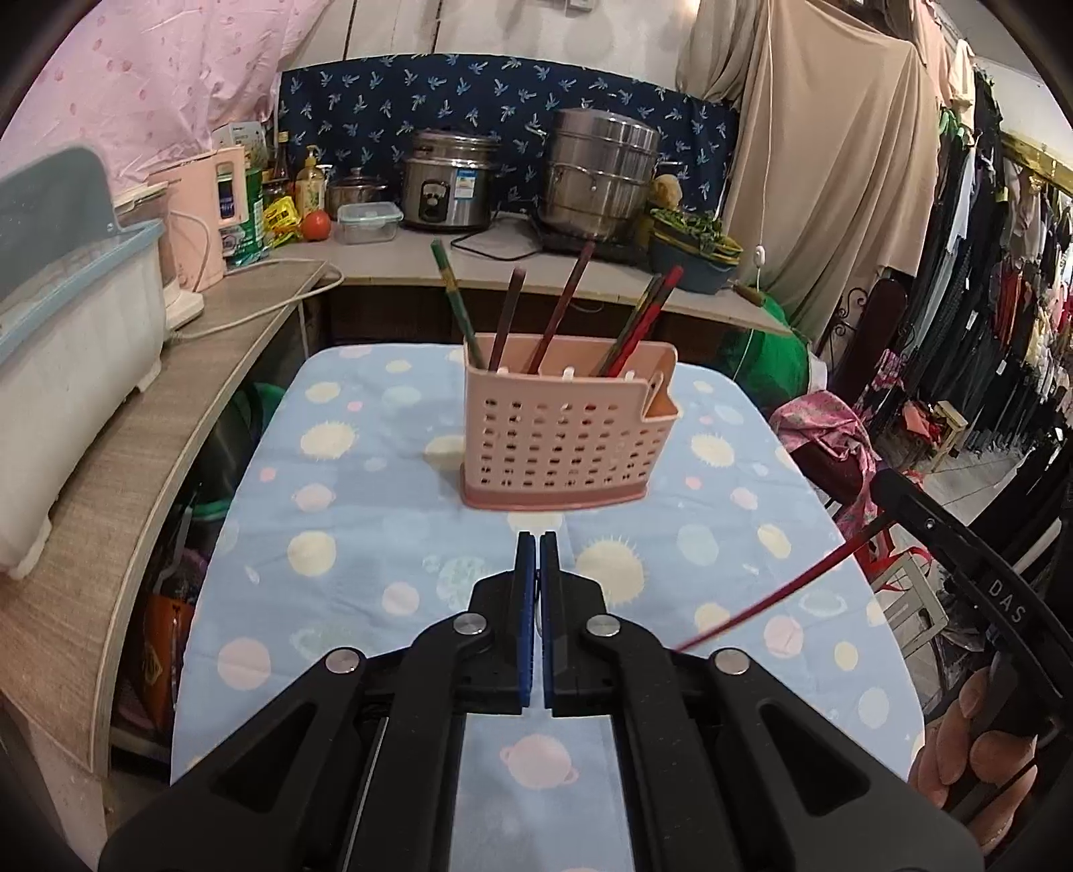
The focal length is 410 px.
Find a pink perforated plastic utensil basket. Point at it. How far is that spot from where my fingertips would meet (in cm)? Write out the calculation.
Where the fingertips would meet: pixel (537, 542), depth ≈ 13.1 cm
Pink perforated plastic utensil basket: pixel (549, 443), depth ≈ 32.8 cm
Ahead = object depth - fingertip depth = 32.8 - 13.1 = 19.7 cm
Right of the fingertips ≈ 1.0 cm
Down from the fingertips ≈ -2.8 cm
Total distance = √(ahead² + right² + down²) = √(19.7² + 1.0² + (-2.8)²) = 19.9 cm
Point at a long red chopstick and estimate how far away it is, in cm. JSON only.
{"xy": [880, 522], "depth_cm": 14.1}
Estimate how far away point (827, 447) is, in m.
0.996
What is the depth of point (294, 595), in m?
0.268
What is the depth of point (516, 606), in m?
0.087
